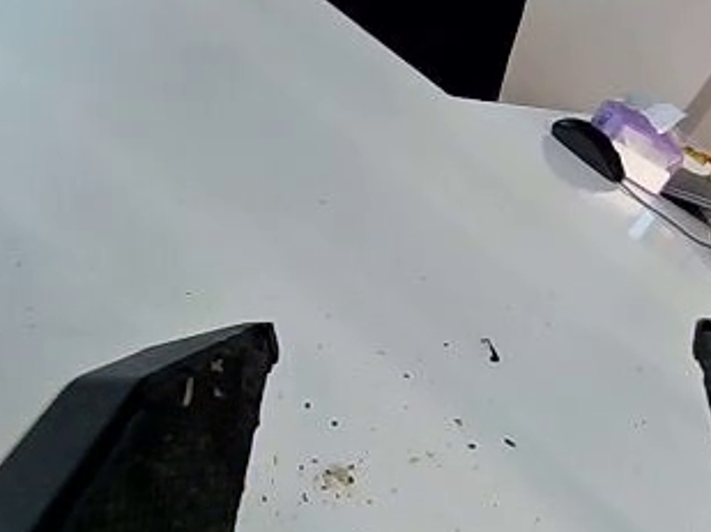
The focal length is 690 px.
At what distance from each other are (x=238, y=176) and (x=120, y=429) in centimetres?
23.3

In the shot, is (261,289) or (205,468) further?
(261,289)

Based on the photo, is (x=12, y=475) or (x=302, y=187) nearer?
(x=12, y=475)

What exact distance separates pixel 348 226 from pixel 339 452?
5.39 inches

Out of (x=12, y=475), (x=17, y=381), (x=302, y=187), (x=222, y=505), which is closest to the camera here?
(x=12, y=475)

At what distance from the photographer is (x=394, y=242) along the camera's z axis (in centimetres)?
31.9

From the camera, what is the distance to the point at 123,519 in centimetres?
6.6

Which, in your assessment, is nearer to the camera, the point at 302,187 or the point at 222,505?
the point at 222,505

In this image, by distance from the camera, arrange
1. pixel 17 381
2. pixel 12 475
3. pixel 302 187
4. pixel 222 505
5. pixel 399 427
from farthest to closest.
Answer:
pixel 302 187 > pixel 399 427 > pixel 17 381 > pixel 222 505 > pixel 12 475

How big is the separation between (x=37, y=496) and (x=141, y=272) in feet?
0.519

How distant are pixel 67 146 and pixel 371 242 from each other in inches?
4.65

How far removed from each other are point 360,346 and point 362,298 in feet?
0.102

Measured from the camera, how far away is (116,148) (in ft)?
0.866

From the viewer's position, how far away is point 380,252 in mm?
302

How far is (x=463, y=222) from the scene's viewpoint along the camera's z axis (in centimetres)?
38.8

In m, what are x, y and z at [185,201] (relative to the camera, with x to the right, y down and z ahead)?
(-0.058, -0.022, 0.258)

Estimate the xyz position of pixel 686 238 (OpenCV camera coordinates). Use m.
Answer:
(0.358, -0.031, 0.713)

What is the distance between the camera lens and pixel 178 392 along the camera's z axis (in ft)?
0.249

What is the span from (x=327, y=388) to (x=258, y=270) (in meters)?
0.054

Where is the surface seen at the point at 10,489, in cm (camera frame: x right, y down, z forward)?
(-2.8, 1.8, 6.2)

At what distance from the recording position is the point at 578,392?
28.6cm

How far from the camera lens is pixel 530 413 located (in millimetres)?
253

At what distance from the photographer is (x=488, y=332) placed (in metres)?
0.290
